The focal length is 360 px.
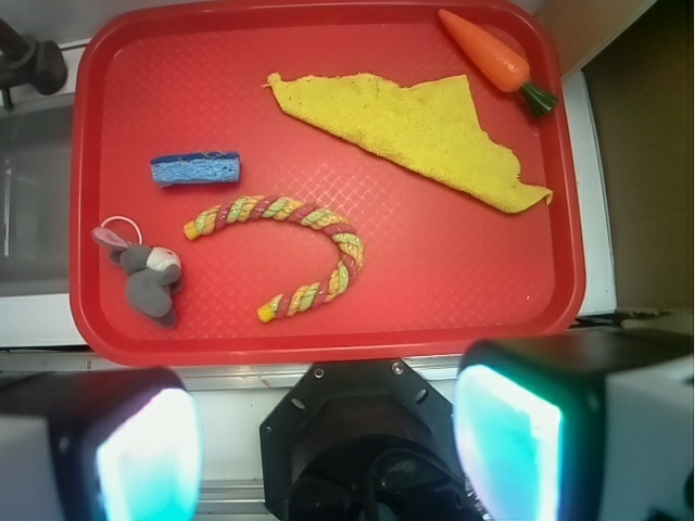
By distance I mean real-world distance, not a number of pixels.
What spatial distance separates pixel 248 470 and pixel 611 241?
37.6 centimetres

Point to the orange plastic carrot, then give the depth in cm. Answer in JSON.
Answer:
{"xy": [489, 49], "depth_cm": 29.2}

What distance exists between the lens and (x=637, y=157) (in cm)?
27.8

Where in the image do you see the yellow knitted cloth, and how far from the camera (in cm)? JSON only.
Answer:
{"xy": [417, 125], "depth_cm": 29.3}

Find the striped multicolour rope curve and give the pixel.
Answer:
(350, 249)

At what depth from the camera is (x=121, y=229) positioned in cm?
29.1

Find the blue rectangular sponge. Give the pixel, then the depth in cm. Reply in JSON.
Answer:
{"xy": [196, 169], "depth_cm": 26.9}

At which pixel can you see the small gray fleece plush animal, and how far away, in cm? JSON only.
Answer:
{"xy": [149, 278], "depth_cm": 25.4}

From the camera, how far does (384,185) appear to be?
299 mm

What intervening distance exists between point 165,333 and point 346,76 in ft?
0.86

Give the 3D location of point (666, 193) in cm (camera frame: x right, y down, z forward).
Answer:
(26.5, -5.7, 25.6)

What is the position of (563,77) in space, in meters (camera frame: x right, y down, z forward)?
(0.211, -0.171, 0.305)

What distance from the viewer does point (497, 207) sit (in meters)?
0.30

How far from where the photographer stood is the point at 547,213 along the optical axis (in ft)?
0.99

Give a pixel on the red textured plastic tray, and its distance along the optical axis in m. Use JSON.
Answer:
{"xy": [327, 338], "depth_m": 0.288}

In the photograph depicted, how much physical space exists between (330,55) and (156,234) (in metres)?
0.21

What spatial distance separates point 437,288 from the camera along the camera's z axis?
29.5cm

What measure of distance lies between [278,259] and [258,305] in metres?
0.04

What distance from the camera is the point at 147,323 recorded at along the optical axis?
0.941 ft

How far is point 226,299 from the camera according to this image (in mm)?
290
